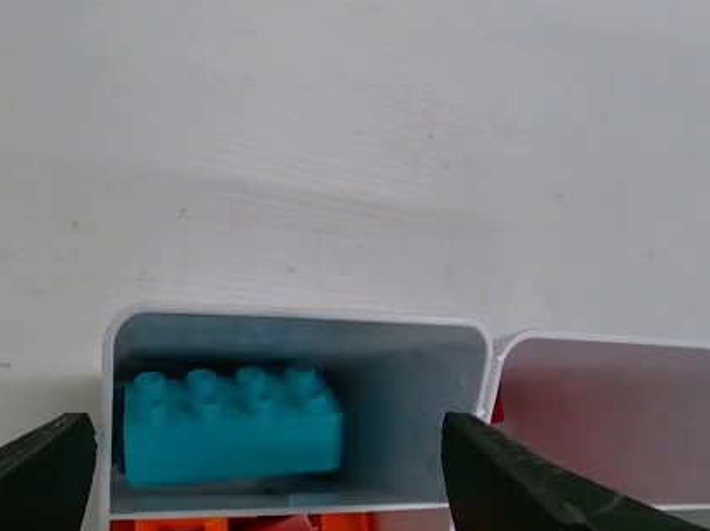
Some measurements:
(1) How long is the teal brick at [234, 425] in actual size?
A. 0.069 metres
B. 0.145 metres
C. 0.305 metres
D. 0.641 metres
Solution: A. 0.069 metres
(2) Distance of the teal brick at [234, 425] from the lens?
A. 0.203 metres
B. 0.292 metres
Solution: A. 0.203 metres
